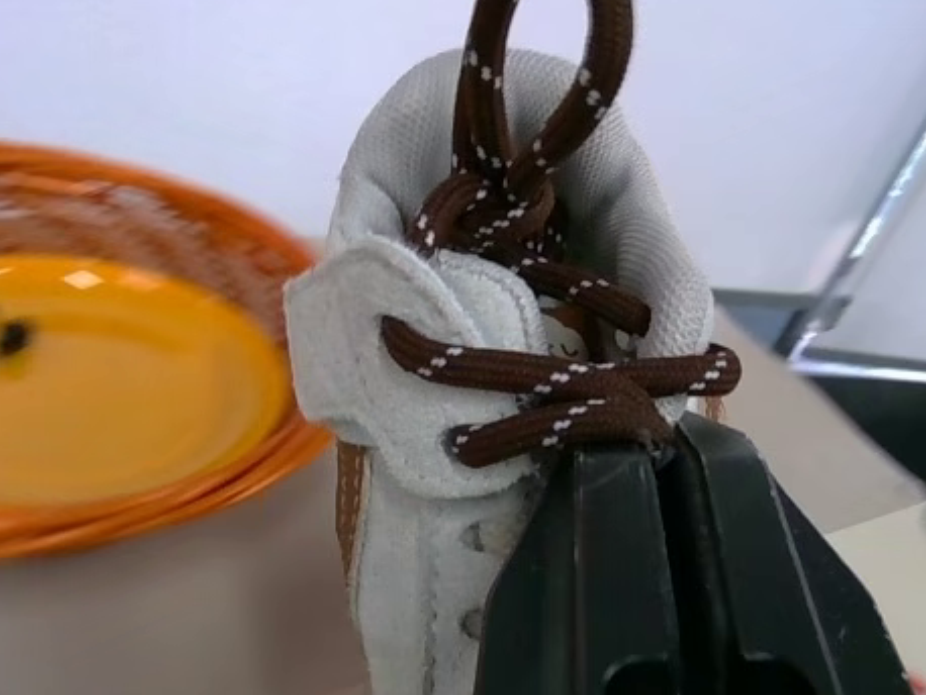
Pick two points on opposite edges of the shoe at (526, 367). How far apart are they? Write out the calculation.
Physical size ≈ 4.9 cm
Endpoints: (300, 403), (709, 339)
Apparent size = √((709 − 300)² + (403 − 339)²) = 414 px
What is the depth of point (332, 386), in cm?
9.0
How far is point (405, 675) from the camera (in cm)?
9.3
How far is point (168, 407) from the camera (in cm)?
38.3
